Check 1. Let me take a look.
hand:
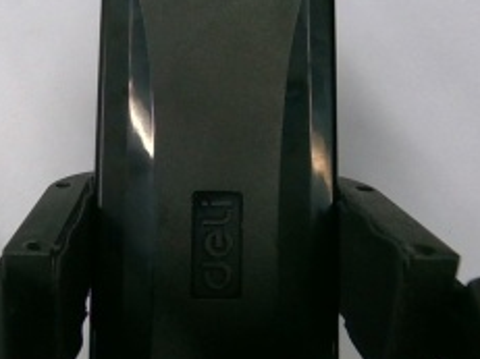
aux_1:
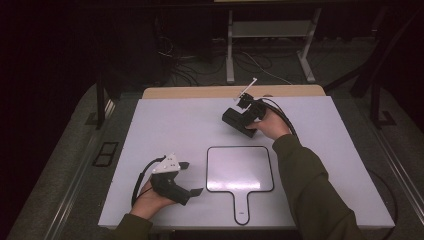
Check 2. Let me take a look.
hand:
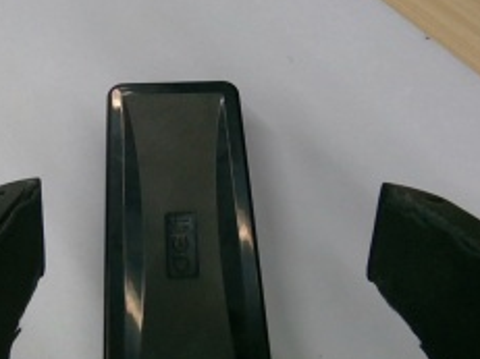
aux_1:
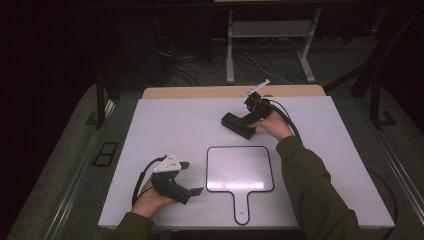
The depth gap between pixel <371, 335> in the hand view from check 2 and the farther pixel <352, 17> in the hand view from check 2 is six centimetres.
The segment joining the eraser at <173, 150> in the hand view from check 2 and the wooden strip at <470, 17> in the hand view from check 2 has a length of nineteen centimetres.
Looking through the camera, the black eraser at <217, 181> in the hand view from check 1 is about eight centimetres away.
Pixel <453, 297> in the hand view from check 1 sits seven centimetres from the camera.
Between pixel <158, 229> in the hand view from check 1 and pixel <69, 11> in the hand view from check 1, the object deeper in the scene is pixel <69, 11> in the hand view from check 1.
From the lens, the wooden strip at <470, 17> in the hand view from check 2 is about twenty-six centimetres away.
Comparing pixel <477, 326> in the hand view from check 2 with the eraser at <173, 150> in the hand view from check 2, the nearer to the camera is pixel <477, 326> in the hand view from check 2.
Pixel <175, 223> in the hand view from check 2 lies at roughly fourteen centimetres from the camera.
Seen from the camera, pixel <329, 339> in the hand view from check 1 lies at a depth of eight centimetres.
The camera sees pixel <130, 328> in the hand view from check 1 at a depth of eight centimetres.
